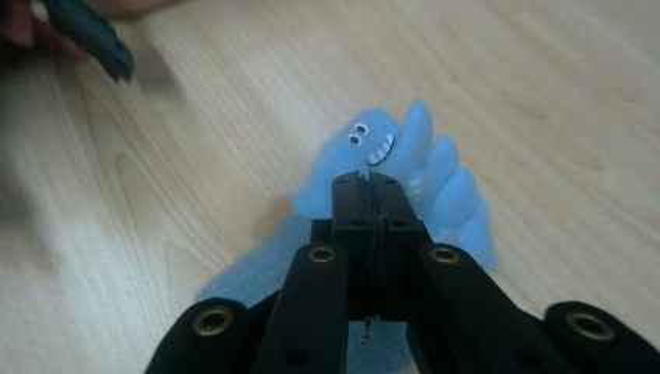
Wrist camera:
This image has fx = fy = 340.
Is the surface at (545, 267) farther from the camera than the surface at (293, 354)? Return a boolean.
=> True
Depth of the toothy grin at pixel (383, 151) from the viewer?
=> The camera is 18.1 cm from the toothy grin at pixel (383, 151).
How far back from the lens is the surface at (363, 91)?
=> The surface at (363, 91) sits about 20.9 cm away.
